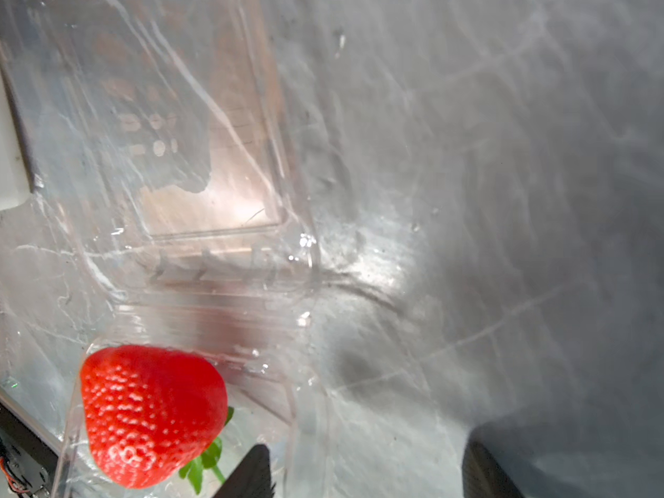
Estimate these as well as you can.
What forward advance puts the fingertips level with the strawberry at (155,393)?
1.9 centimeters.
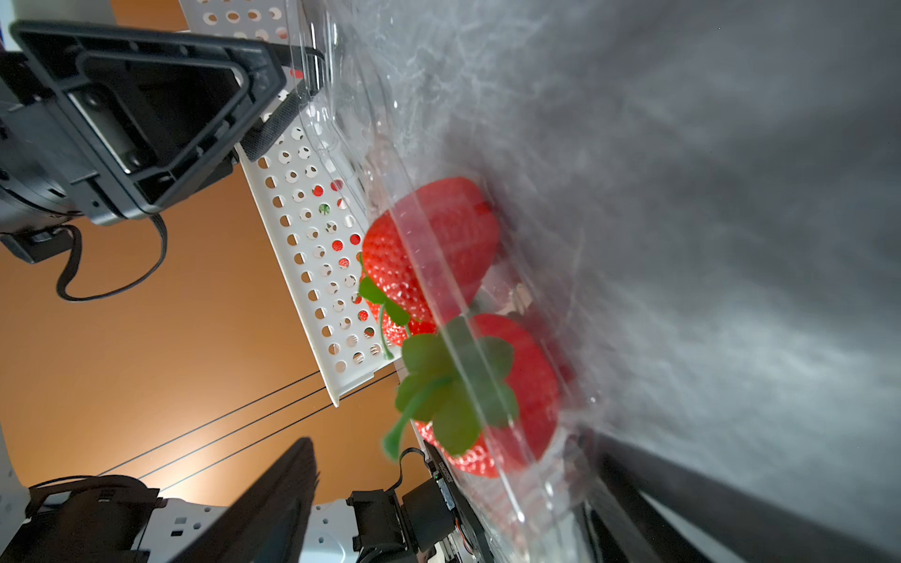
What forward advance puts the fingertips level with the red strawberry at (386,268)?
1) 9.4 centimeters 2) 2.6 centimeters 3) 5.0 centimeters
2
